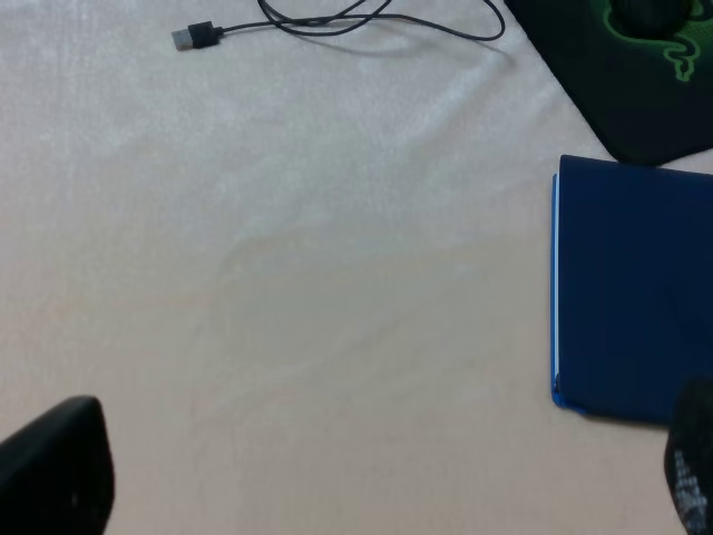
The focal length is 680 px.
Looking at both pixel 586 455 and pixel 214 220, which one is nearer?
pixel 586 455

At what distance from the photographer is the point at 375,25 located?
50.6 centimetres

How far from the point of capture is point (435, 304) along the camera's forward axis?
388 millimetres

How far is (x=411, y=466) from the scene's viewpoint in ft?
1.119

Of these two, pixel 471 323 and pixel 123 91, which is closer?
pixel 471 323

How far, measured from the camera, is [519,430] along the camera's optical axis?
351 millimetres

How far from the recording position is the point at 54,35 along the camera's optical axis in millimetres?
493

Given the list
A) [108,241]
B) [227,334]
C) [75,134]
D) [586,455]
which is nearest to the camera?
[586,455]

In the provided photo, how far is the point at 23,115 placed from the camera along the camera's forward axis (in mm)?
454

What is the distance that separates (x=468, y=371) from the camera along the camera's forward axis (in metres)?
0.367

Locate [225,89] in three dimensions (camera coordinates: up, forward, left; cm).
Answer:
(12.0, 47.0, 9.0)

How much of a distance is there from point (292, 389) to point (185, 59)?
260 mm

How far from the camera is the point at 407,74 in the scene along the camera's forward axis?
481mm

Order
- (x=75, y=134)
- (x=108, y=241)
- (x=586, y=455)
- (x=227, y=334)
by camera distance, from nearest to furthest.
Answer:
(x=586, y=455)
(x=227, y=334)
(x=108, y=241)
(x=75, y=134)

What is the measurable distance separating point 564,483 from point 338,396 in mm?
121

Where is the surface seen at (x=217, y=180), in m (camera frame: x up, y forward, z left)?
(0.053, 0.430, 0.087)

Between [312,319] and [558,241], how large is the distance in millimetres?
150

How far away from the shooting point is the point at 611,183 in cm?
41.6

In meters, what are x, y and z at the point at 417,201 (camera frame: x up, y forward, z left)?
(0.039, 0.425, -0.039)

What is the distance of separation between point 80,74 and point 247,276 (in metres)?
0.205

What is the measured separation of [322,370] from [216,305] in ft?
0.237

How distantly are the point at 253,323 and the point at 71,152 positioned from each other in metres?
0.174

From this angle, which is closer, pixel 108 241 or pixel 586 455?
pixel 586 455
